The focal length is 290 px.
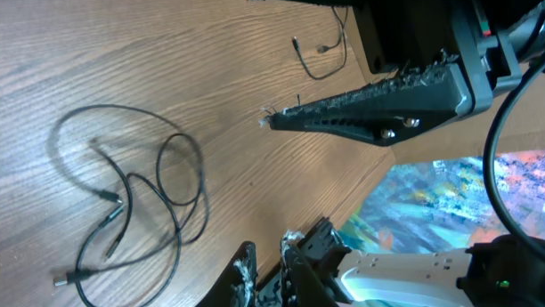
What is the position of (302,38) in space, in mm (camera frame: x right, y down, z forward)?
(76, -293, 739)

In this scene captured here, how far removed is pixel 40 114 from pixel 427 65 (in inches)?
18.00

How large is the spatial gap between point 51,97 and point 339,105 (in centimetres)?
43.0

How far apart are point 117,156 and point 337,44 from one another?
654mm

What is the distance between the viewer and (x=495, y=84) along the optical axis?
0.121 metres

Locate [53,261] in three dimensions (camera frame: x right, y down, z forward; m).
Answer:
(-0.283, 0.140, 0.371)

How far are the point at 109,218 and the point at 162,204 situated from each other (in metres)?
0.078

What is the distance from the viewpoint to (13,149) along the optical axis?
0.362 m

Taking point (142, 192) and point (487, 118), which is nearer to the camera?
point (142, 192)

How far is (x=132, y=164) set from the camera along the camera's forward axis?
44.6 cm

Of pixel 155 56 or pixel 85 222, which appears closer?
pixel 85 222

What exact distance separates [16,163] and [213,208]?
0.281 meters

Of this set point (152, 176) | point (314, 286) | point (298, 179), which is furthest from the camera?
point (298, 179)

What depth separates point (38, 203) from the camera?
37.0 centimetres

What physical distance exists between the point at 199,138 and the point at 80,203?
206 millimetres

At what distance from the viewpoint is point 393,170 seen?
3.261 ft

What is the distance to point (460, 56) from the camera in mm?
116

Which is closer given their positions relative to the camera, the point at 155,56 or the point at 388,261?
the point at 388,261

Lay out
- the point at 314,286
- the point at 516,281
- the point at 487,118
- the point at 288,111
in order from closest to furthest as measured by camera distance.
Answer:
1. the point at 314,286
2. the point at 288,111
3. the point at 516,281
4. the point at 487,118

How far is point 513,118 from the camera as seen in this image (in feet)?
2.266

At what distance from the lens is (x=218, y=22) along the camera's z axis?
584 mm

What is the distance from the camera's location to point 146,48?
1.592 feet

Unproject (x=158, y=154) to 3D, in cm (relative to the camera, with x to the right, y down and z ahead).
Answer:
(-18.7, 0.2, 47.3)
